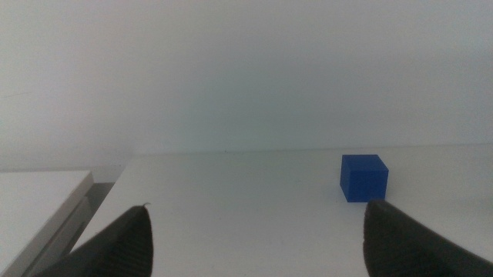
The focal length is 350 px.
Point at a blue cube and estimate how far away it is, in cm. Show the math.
Position in the image: (363, 168)
Edge pixels: (363, 155), (363, 201)
Apparent size = 201 − 155 = 46 px
Actual size ≈ 6.6 cm
Depth = focal length × actual size ÷ apparent size = 350 × 6.6 ÷ 46 = 50.2 cm
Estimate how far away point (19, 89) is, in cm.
60.3
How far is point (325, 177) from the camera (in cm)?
55.4
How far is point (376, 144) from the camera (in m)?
0.648
